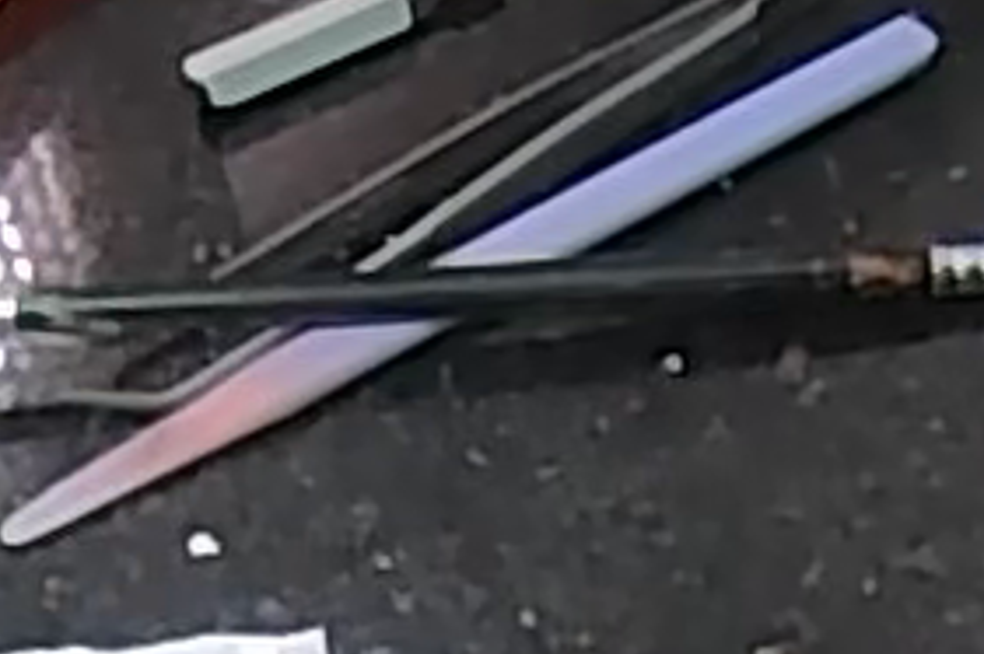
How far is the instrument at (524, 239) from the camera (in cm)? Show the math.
Edge pixels: (2, 523), (936, 48)
True size: about 13.4 cm
Size in pixels = sqrt((936 - 2)^2 + (523 - 48)^2) = 1048 px
Focal length: about 2370 px
Distance from the camera = focal length * true size / size in pixels = 2370 * 13.4 / 1048 = 30.3 cm
